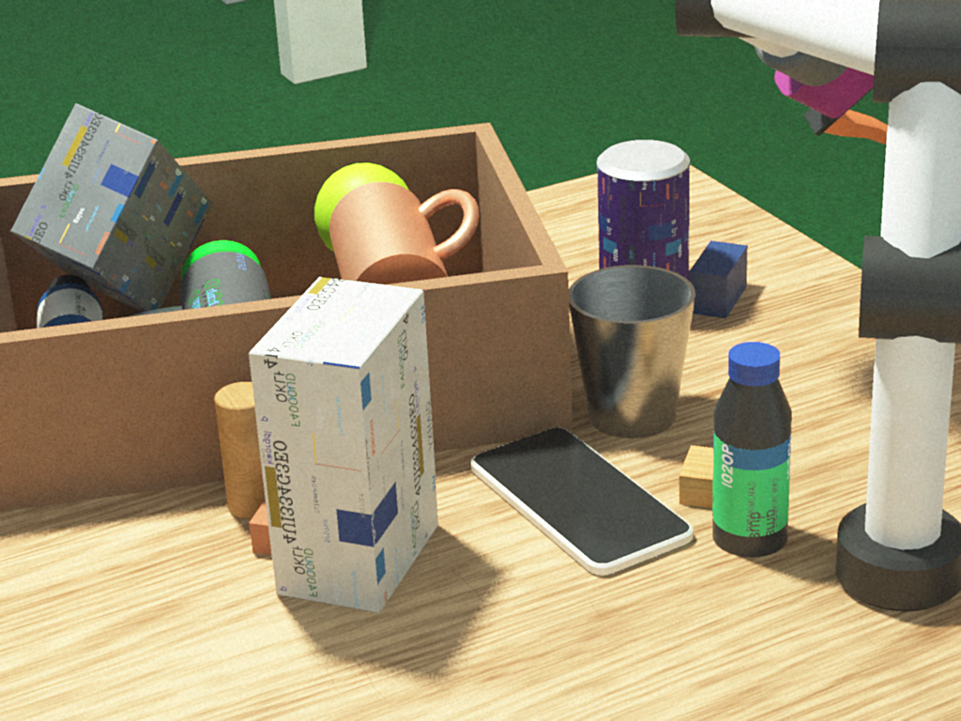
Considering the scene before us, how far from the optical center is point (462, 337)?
129.3 cm

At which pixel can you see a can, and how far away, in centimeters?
[644, 206], 142.0 centimeters

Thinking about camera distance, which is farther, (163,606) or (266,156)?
(266,156)

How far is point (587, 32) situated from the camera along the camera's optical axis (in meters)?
3.812

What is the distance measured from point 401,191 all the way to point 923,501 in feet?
1.417

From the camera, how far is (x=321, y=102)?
3.555 meters

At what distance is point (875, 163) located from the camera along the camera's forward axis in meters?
3.216

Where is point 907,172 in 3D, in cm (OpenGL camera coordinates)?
(22.6, 10.0, -107.0)

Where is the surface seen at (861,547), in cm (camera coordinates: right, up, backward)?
(21.7, -10.7, -115.0)

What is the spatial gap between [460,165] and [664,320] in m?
0.287

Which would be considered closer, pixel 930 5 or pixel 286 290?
pixel 930 5

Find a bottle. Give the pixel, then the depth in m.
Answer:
(752,454), 1.173 m

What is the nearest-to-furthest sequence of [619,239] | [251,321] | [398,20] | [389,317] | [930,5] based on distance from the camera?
[930,5] < [389,317] < [251,321] < [619,239] < [398,20]

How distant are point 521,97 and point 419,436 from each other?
2393 millimetres

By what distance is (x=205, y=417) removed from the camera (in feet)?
4.216

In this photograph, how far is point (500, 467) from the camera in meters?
1.293

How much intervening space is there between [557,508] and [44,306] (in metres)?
0.387

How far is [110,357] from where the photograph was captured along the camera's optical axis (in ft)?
4.109

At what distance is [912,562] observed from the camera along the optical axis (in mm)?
1136
